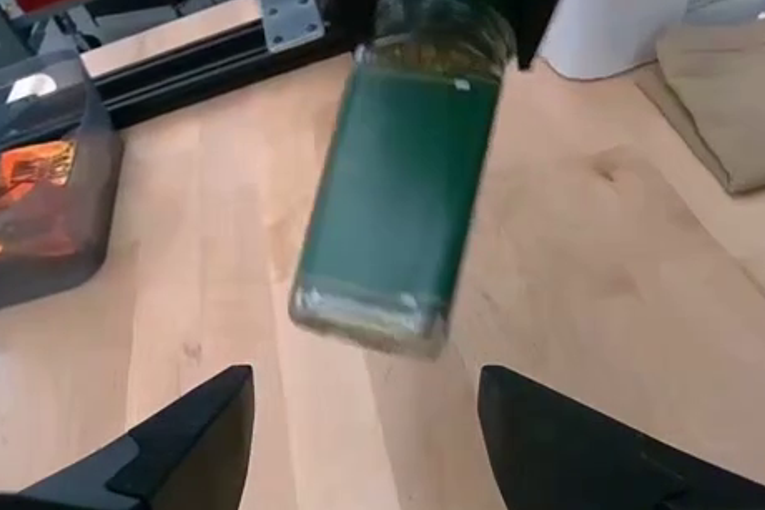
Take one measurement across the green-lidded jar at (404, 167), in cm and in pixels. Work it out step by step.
True size ≈ 4.0 cm
Edge pixels: (329, 150), (478, 185)
Size in pixels = √((478 − 329)² + (185 − 150)²) = 153 px
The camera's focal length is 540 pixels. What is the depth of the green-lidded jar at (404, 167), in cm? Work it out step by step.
Distance = focal length × true size / size in pixels = 540 × 4.0 / 153 = 14.1 cm
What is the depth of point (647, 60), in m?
0.351
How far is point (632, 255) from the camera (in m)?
0.280
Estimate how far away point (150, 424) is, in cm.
7.8
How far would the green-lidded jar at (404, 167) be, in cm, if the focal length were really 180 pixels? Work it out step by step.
Distance = focal length × true size / size in pixels = 180 × 4.0 / 153 = 4.7 cm
